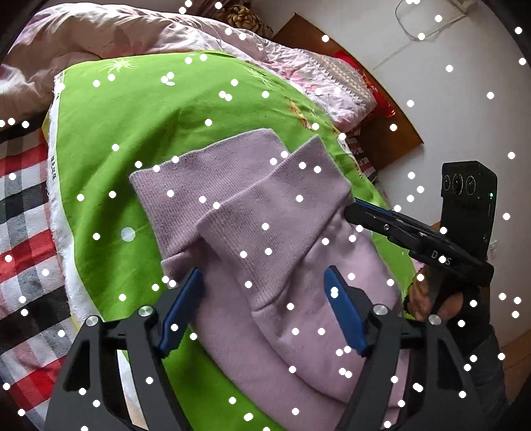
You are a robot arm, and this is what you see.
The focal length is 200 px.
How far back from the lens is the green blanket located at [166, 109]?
134 millimetres.

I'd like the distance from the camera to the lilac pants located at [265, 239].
121 millimetres.

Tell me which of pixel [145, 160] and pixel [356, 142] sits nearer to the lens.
Pixel [145, 160].

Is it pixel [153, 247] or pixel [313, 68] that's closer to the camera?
Pixel [153, 247].

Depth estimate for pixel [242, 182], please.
133 millimetres.

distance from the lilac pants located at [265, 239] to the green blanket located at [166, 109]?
127 millimetres.

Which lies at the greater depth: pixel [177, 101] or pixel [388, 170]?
Pixel [388, 170].

